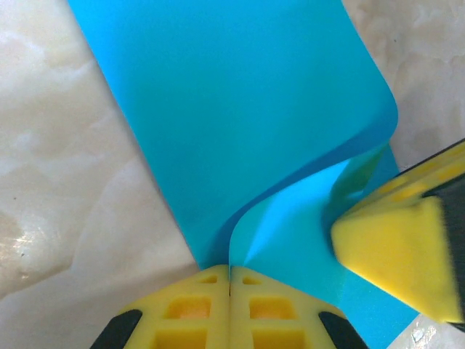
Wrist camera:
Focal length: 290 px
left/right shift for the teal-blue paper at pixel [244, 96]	0.5 centimeters right
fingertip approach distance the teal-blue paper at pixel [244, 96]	2.9 centimeters
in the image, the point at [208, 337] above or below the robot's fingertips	below
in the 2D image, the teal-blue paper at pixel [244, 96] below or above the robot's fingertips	above
